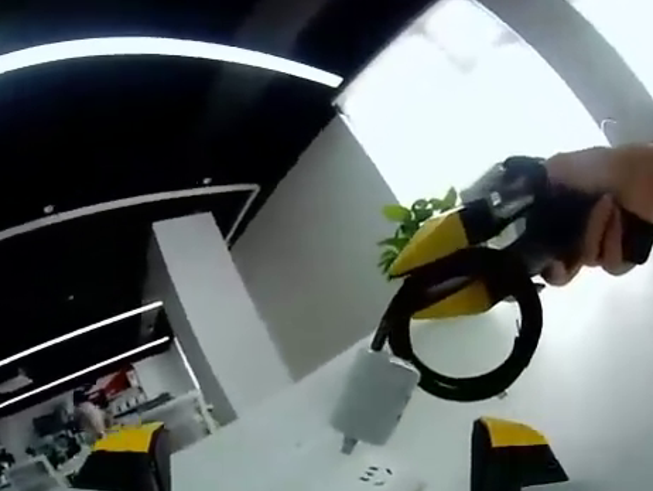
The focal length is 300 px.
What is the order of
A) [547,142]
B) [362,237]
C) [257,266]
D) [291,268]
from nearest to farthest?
[547,142]
[362,237]
[291,268]
[257,266]

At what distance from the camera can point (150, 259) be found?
114.89 inches

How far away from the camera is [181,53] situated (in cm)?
131.3

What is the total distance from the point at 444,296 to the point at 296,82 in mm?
2628

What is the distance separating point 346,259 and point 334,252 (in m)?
0.160

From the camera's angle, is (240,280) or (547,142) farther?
(240,280)

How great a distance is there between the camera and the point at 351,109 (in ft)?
8.517

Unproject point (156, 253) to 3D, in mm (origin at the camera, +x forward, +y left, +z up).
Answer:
(2746, 1759, -38)

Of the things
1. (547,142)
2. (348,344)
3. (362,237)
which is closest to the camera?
(547,142)

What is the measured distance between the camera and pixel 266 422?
59.9 cm

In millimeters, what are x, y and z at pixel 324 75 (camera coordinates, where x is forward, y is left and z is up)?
(2130, 3, 1373)

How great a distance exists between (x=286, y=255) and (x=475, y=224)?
324.1cm

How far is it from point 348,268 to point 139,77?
2.406 m

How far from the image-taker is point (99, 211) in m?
2.161

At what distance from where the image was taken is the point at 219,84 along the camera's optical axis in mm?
1940

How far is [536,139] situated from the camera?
5.332ft

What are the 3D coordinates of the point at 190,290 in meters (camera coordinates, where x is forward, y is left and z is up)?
(2.617, 1.299, -0.403)

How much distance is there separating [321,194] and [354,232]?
51.1 cm

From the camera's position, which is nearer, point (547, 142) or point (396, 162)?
point (547, 142)

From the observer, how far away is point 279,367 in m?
2.786

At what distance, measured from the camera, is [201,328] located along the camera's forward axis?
2.502 metres

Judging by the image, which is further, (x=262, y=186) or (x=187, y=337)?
(x=262, y=186)

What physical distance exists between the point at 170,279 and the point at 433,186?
250.2cm
